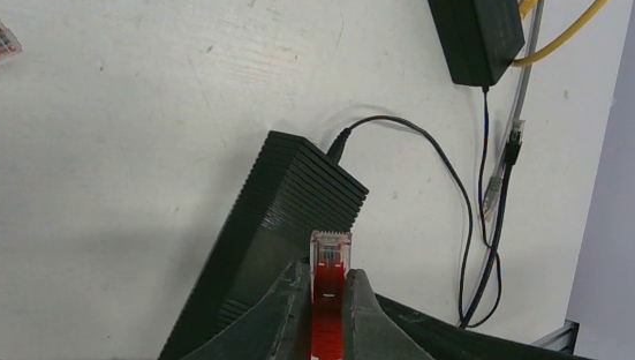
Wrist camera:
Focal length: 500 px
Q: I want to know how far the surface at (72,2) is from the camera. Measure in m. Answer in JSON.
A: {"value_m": 0.202}
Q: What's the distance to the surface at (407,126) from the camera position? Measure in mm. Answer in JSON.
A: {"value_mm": 364}
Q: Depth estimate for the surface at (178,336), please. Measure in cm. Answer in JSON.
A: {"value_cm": 24.8}
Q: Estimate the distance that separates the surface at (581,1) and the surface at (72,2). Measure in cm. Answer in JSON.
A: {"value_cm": 53.6}
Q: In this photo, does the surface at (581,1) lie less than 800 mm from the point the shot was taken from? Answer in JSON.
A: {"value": true}
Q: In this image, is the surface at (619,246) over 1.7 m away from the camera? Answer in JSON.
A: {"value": false}
